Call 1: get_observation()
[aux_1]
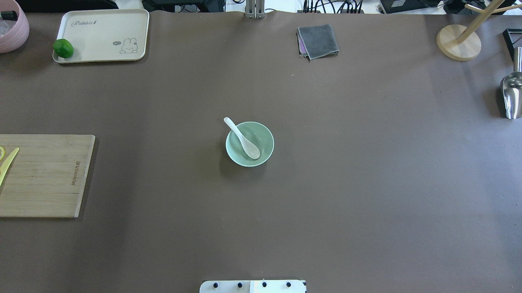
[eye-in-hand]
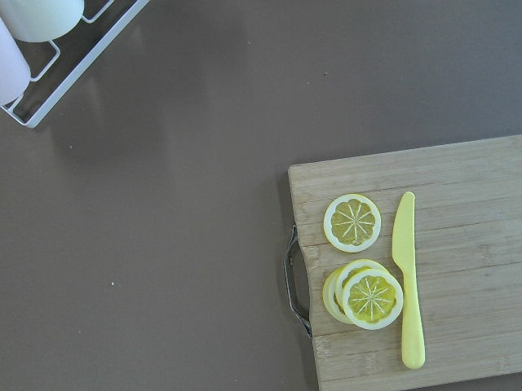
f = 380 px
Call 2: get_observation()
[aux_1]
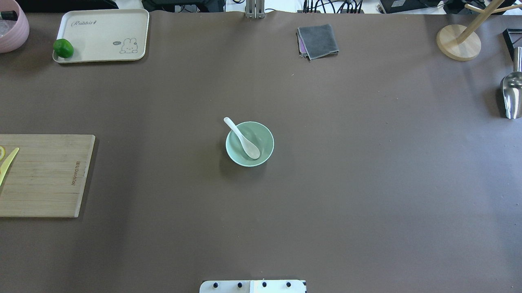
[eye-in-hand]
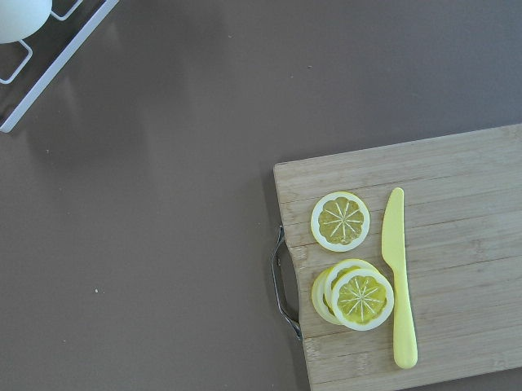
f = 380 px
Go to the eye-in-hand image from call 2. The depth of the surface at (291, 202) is 0.376 metres.
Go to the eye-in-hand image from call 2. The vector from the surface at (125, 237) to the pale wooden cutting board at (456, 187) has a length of 0.337 metres.
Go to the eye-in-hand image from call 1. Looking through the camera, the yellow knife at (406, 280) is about 0.374 metres away.
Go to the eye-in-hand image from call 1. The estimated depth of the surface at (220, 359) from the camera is 0.389 metres.
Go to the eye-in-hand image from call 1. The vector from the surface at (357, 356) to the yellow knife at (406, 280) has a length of 0.089 metres.
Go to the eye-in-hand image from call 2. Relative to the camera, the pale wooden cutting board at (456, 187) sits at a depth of 0.378 metres.
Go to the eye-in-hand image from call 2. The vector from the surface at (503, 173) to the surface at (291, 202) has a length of 0.214 metres.
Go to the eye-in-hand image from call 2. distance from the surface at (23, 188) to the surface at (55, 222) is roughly 0.049 metres
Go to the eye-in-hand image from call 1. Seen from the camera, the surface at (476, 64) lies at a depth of 0.418 metres.
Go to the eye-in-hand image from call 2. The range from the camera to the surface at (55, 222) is 0.388 metres.
